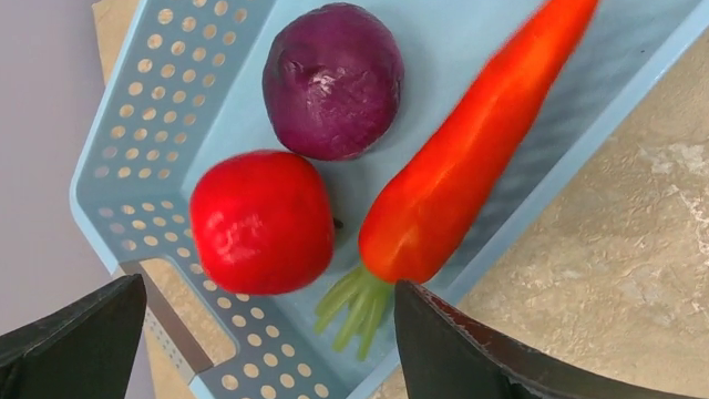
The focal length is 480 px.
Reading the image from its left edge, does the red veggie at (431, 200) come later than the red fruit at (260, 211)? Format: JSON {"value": "yes"}
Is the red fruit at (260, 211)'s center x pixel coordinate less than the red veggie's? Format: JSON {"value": "yes"}
